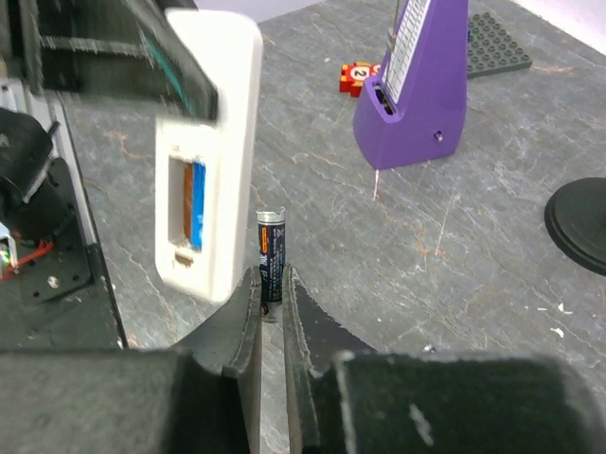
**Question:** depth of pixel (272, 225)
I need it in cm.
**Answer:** 13.9 cm

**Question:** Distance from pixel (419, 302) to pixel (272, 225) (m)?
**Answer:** 0.287 m

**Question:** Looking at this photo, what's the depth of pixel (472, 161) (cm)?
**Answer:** 48.6 cm

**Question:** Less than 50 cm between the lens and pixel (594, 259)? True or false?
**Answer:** true

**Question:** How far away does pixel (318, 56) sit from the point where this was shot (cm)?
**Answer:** 60.9 cm

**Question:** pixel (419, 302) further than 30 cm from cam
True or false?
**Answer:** true

